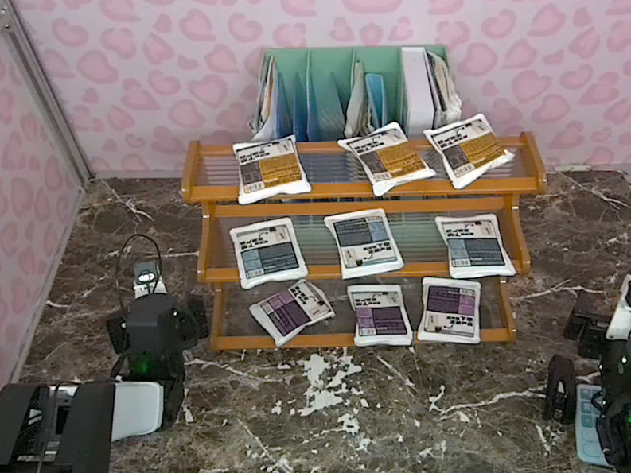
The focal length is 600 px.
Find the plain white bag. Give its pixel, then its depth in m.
(285, 314), 0.984 m
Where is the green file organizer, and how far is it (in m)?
(315, 94), 1.124 m
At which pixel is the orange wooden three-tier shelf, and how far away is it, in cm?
(381, 241), 91.3 cm
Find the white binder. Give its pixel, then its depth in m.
(418, 106), 0.964 m
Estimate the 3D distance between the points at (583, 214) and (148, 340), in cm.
85.2
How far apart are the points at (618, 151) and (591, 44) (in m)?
0.286
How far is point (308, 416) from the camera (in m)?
0.907
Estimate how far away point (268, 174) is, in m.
0.805
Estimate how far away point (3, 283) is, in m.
1.005
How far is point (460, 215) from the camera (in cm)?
95.2
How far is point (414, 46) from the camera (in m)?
1.058
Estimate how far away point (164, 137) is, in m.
1.210
